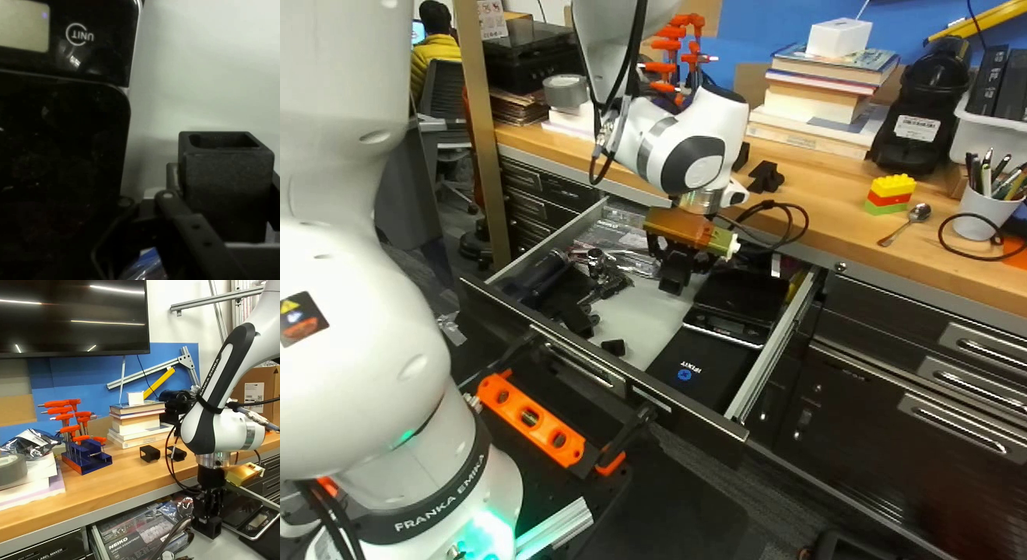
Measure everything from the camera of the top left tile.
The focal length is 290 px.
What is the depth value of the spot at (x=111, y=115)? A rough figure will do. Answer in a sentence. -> The depth of the spot at (x=111, y=115) is 14 centimetres.
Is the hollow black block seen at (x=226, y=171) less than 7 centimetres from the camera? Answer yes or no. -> no
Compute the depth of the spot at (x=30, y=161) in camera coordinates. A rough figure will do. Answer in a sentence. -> Relative to the camera, the spot at (x=30, y=161) sits at a depth of 15 centimetres.
